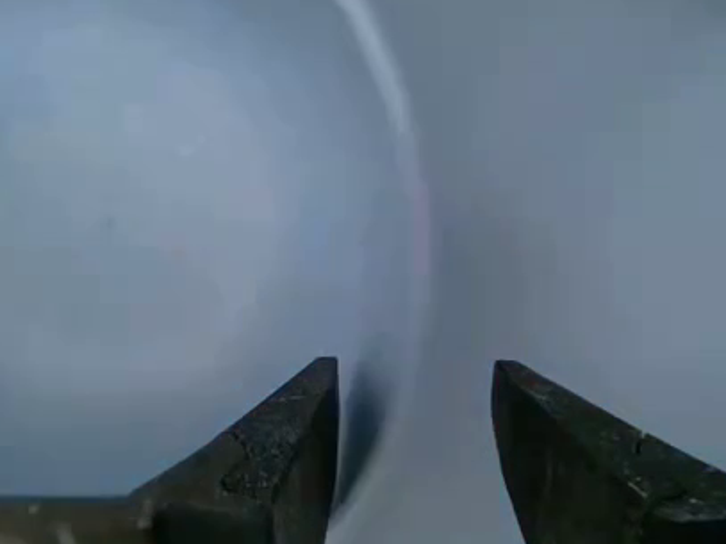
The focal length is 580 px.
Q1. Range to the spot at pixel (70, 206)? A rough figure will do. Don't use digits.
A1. one hundred forty-nine millimetres

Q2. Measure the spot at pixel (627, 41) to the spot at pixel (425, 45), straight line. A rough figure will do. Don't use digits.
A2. fifty-five millimetres

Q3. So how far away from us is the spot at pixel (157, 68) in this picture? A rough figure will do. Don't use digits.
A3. one hundred forty-four millimetres

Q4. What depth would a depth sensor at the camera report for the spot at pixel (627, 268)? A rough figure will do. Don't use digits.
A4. one hundred sixty-five millimetres

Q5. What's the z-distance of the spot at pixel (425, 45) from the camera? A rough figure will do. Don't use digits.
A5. one hundred fifty-seven millimetres

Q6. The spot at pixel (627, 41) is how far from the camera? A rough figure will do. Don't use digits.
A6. one hundred fifty-seven millimetres

